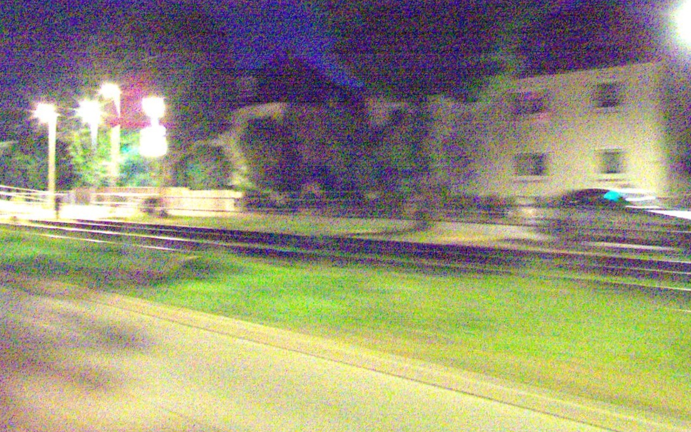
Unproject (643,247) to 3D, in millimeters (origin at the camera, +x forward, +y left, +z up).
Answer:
(13251, -6255, -635)

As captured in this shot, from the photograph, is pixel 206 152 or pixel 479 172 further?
pixel 206 152

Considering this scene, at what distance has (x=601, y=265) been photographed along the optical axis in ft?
34.3

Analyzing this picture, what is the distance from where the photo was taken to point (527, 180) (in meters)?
29.9

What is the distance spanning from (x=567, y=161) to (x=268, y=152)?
14.9 metres

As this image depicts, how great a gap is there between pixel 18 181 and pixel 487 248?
139 ft

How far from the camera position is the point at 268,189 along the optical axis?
33076mm

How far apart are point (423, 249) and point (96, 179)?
110 ft

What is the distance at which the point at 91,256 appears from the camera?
1041cm

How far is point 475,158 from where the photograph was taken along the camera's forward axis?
31470mm

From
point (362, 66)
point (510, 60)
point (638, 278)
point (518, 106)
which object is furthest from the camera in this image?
point (518, 106)

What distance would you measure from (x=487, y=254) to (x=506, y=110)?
60.5ft

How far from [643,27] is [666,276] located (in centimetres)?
2448

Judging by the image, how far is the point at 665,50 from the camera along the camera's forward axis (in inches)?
997

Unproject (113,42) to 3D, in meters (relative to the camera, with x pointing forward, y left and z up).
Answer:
(35.32, 13.39, 9.70)

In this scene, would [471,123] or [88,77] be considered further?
[88,77]

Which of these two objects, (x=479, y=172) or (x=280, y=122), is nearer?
(x=479, y=172)

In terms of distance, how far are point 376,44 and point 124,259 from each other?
42.3 feet

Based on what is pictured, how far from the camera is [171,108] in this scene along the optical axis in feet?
109

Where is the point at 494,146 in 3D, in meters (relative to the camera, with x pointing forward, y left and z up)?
(30.81, -7.39, 3.36)

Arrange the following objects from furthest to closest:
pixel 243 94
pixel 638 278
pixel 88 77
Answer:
pixel 243 94 > pixel 88 77 > pixel 638 278

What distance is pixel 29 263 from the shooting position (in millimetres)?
9772

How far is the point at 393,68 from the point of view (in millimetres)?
17819
